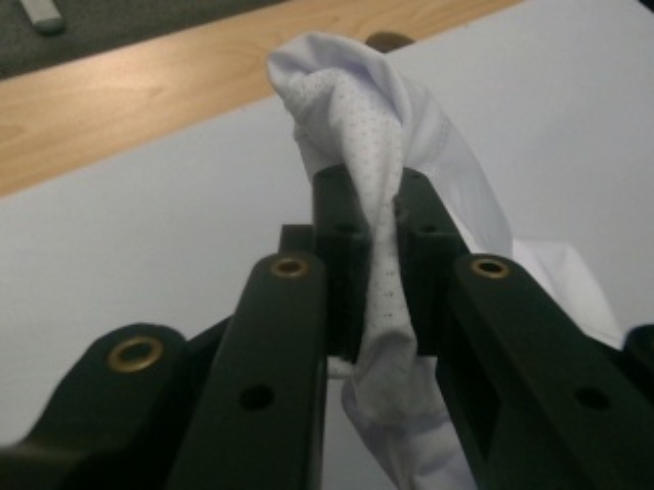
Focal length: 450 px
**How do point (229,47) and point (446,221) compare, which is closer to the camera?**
Point (446,221).

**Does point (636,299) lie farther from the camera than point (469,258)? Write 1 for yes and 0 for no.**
1

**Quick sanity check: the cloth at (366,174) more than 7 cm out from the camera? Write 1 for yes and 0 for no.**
1

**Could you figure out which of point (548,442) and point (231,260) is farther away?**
Point (231,260).

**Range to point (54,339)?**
Approx. 18.7 cm.

